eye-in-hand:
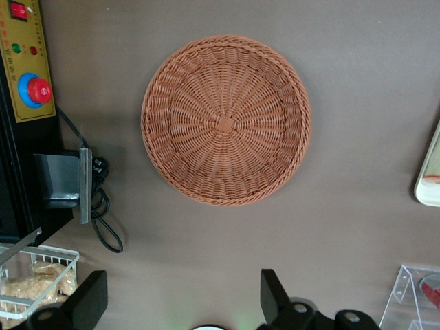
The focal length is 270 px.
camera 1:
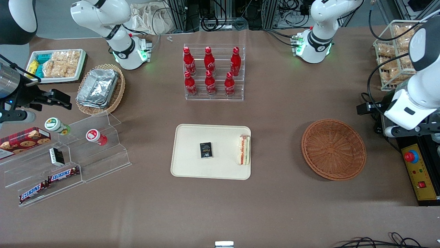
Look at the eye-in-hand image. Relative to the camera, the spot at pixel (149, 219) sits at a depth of 23.4 inches.
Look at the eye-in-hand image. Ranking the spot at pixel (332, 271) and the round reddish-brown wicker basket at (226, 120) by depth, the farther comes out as the spot at pixel (332, 271).
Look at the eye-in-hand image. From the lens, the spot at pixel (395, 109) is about 18.9 inches away.
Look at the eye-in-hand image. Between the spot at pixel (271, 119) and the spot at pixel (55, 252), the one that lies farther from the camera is the spot at pixel (55, 252).
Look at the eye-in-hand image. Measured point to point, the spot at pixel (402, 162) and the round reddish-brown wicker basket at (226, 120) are 13.6 inches apart.
